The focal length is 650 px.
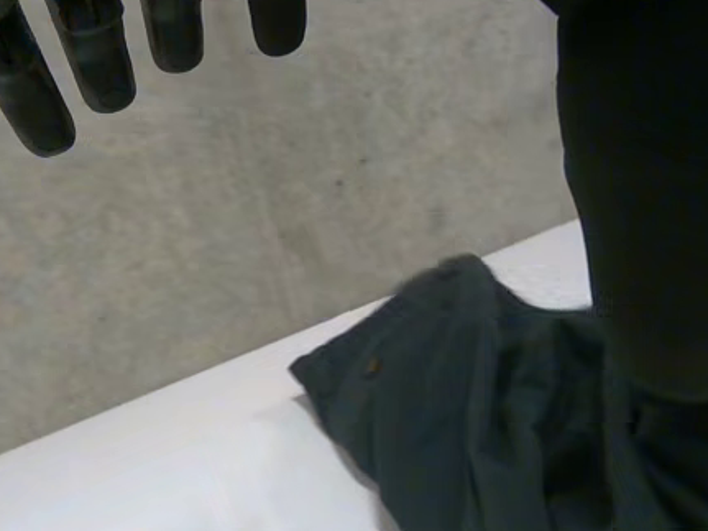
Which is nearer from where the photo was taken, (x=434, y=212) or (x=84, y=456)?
(x=84, y=456)

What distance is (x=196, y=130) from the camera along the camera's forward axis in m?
0.698

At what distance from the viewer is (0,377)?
0.652m

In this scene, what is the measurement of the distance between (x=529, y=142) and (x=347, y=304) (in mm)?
322

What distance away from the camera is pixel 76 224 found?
662 millimetres

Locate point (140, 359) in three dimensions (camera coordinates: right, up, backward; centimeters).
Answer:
(-24.2, -10.6, -70.8)

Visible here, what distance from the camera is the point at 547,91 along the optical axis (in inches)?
34.13

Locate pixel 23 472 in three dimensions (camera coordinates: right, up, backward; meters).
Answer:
(-0.324, -0.203, -0.596)

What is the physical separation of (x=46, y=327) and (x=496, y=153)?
58.2cm

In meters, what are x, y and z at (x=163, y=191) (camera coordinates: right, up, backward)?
(-0.208, 0.081, -0.693)

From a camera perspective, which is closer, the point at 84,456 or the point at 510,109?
the point at 84,456

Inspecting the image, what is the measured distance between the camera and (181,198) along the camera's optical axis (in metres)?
0.702

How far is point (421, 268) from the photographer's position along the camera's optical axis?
83.2 cm

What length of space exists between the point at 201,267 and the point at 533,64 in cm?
49.1

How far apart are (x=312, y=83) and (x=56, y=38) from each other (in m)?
0.274

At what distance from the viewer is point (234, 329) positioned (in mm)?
747

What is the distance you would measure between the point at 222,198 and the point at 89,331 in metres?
0.208

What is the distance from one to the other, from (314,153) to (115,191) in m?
0.229

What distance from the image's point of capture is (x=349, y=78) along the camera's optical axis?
2.485 ft

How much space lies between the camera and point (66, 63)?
0.635 m
